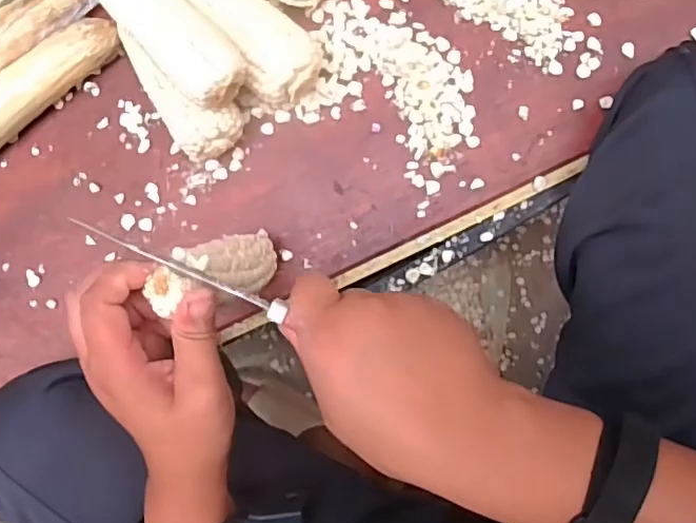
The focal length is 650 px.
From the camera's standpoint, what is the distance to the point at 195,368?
12.11 inches

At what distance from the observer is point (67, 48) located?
422 millimetres

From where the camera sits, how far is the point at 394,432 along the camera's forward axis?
0.268 meters

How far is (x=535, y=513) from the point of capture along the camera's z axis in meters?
0.257

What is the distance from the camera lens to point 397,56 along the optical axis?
17.18 inches

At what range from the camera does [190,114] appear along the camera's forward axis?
1.342ft

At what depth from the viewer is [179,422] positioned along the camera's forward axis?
301 mm

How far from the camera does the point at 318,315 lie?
0.283m

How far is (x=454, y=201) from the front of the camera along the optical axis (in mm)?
448

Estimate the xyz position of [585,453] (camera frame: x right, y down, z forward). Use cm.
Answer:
(10.6, 8.3, 26.2)

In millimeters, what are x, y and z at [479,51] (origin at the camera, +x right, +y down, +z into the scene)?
(97, -148, 438)

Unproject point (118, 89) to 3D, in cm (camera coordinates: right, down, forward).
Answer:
(-17.2, -13.2, 45.7)
